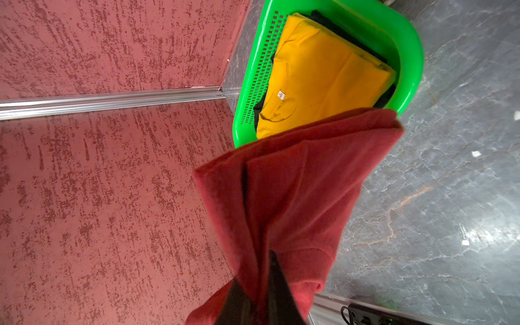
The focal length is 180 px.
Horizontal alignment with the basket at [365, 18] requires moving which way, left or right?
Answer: right
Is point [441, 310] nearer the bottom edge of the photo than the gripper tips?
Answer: yes
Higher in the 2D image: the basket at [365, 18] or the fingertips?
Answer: the basket at [365, 18]
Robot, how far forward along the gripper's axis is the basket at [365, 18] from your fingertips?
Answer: approximately 0.182 metres
